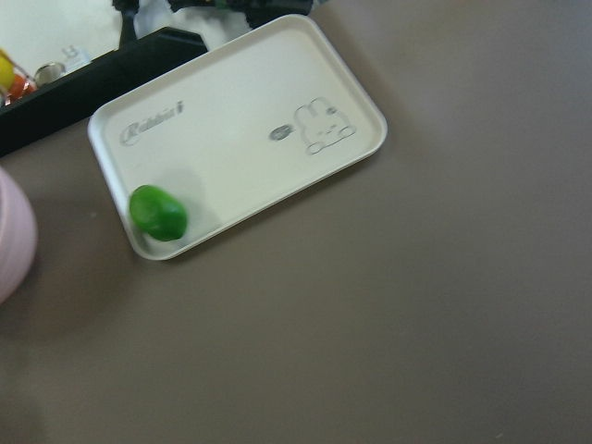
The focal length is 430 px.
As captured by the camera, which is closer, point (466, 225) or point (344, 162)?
point (466, 225)

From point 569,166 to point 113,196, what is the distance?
487 mm

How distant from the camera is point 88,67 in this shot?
1.636 feet

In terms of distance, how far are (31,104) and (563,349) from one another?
24.01 inches

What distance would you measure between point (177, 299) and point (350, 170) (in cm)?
22.5

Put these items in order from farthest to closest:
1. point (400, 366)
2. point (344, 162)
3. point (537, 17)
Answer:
point (537, 17)
point (344, 162)
point (400, 366)

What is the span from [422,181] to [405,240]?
0.066 metres

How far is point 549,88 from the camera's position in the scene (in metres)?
0.461

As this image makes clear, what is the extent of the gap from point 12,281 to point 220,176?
22.8 centimetres

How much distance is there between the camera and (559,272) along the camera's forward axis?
400 mm

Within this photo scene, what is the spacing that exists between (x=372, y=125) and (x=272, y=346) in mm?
256

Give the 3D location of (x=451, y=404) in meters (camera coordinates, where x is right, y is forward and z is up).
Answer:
(0.137, 0.378, -0.158)

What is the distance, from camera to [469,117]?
46.2cm

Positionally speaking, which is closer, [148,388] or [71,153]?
[148,388]

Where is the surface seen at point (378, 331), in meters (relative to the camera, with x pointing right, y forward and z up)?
(0.078, 0.405, -0.101)

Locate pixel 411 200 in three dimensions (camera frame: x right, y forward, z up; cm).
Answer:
(11.8, 44.1, 2.5)

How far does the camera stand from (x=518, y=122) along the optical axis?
453 mm

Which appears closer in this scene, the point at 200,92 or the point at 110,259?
the point at 110,259

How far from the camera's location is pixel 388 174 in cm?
45.4

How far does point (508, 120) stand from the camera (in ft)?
1.494

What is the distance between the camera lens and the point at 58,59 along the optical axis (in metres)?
0.649

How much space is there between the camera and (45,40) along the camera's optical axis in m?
0.668

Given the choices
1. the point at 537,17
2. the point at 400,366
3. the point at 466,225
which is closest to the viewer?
the point at 400,366
